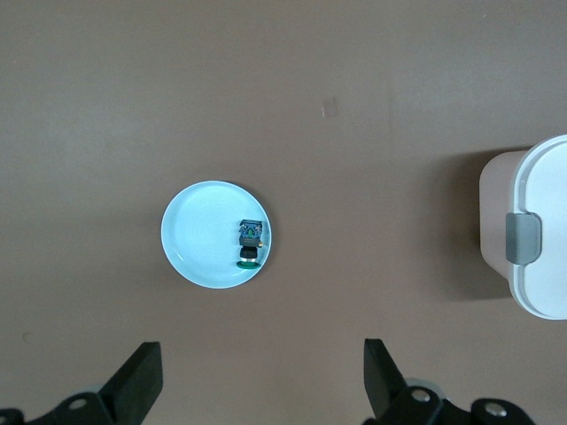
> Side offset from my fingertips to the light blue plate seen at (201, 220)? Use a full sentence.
The horizontal offset in the image from the tool tip to the light blue plate is 13.3 centimetres to the left.
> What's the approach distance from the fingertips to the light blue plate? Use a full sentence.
Projected onto the approach axis, the distance from the fingertips to the light blue plate comes to 41.6 centimetres.
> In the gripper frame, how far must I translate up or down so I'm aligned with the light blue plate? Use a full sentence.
To line the gripper up with the light blue plate in its own frame, it must move 1.8 centimetres up.
